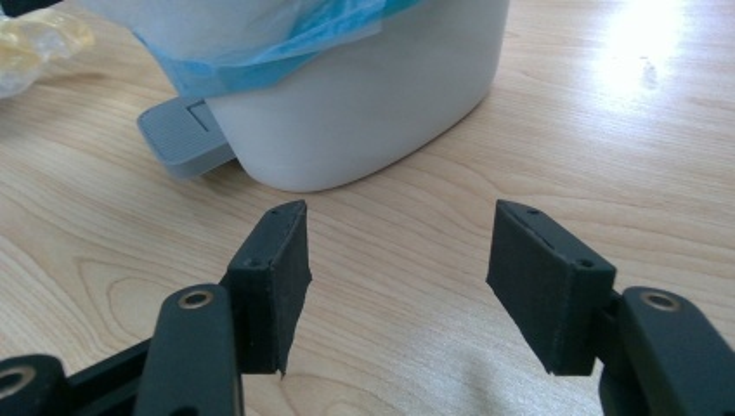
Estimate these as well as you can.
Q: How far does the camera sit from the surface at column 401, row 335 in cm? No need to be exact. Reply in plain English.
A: 14 centimeters, roughly.
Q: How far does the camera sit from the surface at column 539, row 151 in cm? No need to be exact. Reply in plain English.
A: 20 centimeters, roughly.
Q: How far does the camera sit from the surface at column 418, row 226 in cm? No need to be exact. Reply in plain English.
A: 17 centimeters, roughly.
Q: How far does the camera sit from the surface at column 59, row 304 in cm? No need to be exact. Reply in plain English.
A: 17 centimeters, roughly.
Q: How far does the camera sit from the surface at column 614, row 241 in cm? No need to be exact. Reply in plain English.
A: 16 centimeters, roughly.
